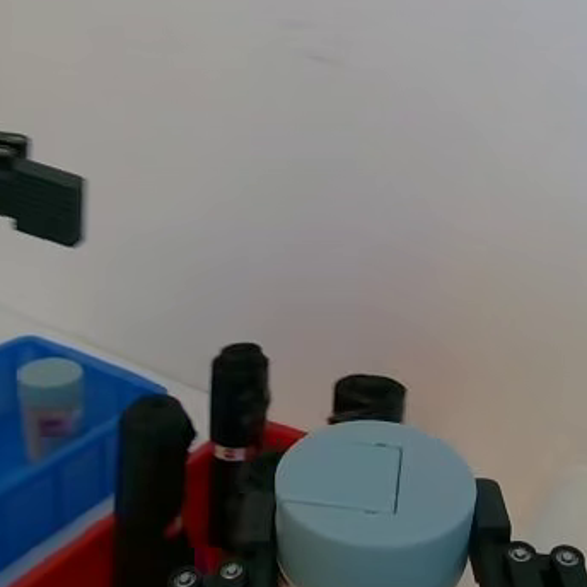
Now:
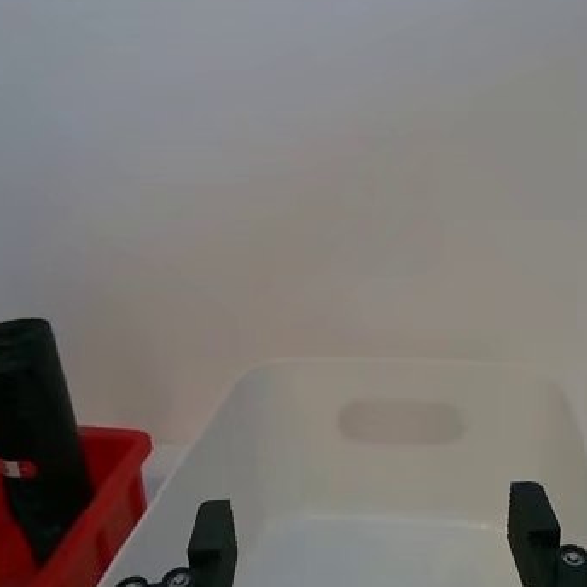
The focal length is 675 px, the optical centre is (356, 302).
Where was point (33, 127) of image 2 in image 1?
[406, 199]
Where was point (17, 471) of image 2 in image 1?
hidden
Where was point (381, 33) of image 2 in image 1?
out of view
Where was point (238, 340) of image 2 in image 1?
[525, 423]
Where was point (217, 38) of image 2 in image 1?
out of view
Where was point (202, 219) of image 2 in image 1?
[529, 313]
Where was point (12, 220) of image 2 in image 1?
[362, 267]
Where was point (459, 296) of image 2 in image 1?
out of view
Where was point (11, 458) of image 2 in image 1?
hidden
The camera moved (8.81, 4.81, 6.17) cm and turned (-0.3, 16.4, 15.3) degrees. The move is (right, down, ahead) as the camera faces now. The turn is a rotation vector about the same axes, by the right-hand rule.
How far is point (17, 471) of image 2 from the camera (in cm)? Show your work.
Same point in image 1: hidden, so can't triangulate
Depth by eye ≈ 36.2 cm
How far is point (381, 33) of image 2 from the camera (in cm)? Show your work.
Same point in image 1: out of view, so can't triangulate
Depth by eye ≈ 40.7 cm
